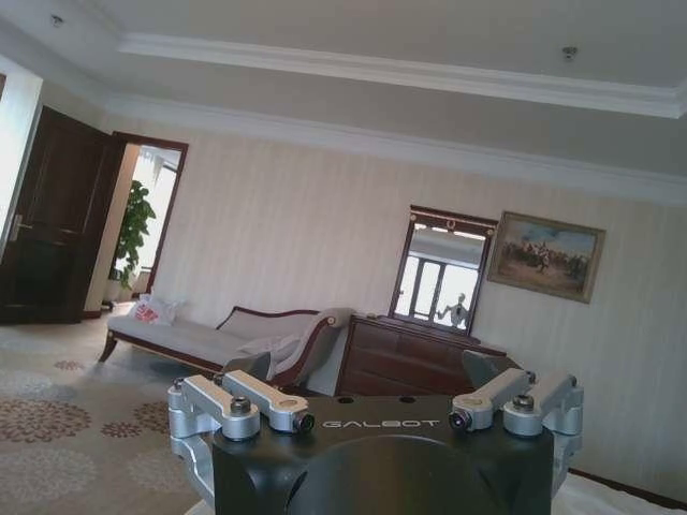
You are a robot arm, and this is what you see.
Operator: The spot at x=495, y=290 is how far from the camera, in meters? Digits only.
Robot: 3.41
Operator: Quick sanity check: the spot at x=135, y=321 more than 2 metres out from the camera? Return a boolean.
Robot: True
Operator: How far back from the lens is the spot at x=189, y=337, in meters? Digits only.
Robot: 3.23
